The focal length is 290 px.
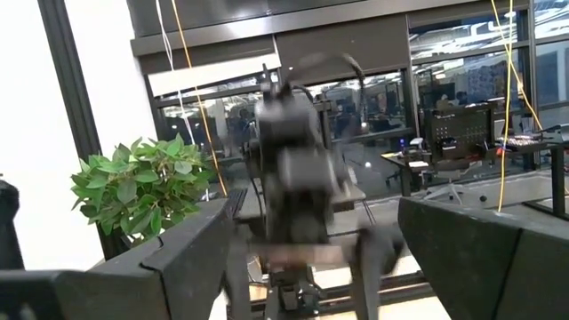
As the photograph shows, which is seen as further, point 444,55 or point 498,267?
point 444,55

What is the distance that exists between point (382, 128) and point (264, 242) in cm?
370.3

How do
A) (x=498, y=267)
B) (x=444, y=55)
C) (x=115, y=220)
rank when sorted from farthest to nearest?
1. (x=444, y=55)
2. (x=115, y=220)
3. (x=498, y=267)

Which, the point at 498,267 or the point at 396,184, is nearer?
the point at 498,267

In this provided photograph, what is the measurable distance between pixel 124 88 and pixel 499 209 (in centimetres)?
445.8

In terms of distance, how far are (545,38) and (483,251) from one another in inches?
197.42

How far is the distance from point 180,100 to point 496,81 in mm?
4051

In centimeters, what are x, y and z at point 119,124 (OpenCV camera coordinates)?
(-191.1, -40.6, 321.8)

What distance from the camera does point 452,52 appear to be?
11.829ft

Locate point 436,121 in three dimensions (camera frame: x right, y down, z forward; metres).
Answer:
(1.152, -0.311, 2.251)

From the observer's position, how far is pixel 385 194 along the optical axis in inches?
150.49

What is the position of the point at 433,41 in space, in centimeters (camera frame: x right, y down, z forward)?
(180.4, -149.9, 357.9)

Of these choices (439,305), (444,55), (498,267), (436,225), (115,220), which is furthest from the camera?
(444,55)

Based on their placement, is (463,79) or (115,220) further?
(463,79)

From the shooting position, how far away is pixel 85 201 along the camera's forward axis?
0.478 metres

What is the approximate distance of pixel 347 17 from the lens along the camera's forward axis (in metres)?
3.399

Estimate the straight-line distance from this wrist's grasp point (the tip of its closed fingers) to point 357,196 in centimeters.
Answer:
21.1

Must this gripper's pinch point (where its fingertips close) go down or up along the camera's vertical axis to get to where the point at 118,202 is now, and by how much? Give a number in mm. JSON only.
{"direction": "down", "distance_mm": 46}

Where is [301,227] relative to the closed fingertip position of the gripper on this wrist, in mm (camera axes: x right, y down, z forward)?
(1, 41, 152)

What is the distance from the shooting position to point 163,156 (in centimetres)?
46.1

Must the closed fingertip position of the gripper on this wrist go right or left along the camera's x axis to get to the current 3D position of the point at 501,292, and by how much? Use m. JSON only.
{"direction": "right", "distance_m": 0.036}

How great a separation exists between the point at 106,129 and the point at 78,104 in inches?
114.35

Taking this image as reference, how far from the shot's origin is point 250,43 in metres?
3.508

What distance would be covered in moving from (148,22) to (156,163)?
143.86 inches

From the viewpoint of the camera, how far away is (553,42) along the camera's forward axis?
361.7 cm

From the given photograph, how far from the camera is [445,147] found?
2.215m

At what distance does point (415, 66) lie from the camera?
3.634 m
